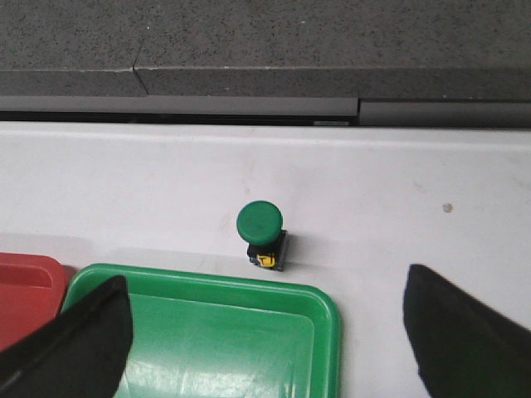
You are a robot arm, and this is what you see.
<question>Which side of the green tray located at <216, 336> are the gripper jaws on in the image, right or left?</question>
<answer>right</answer>
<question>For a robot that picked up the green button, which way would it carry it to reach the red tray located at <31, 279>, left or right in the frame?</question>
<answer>left</answer>
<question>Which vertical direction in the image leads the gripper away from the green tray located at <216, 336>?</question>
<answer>up</answer>
